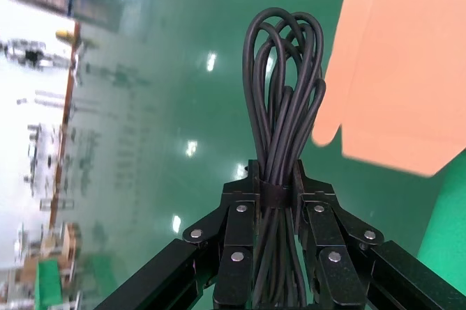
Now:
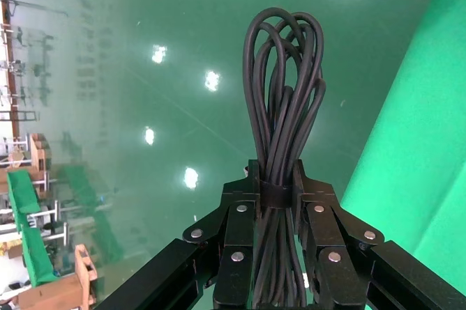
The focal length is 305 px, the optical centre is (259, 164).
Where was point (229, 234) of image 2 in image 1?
on the gripper
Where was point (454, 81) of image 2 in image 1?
out of view
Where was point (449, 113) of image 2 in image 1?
out of view
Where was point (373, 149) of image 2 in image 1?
hidden
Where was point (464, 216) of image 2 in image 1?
out of view
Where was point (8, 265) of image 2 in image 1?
out of view
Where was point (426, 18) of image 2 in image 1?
[444, 182]
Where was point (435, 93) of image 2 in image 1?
[462, 250]
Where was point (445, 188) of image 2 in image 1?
out of view
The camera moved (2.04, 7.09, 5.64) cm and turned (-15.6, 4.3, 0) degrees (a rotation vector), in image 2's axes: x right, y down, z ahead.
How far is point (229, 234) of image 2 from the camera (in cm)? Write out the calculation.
Match in image 1: it moves with the camera, so can't triangulate
Depth ≈ 10.6 cm
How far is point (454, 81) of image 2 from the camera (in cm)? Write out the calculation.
Match in image 1: out of view, so can't triangulate
Depth ≈ 29.0 cm
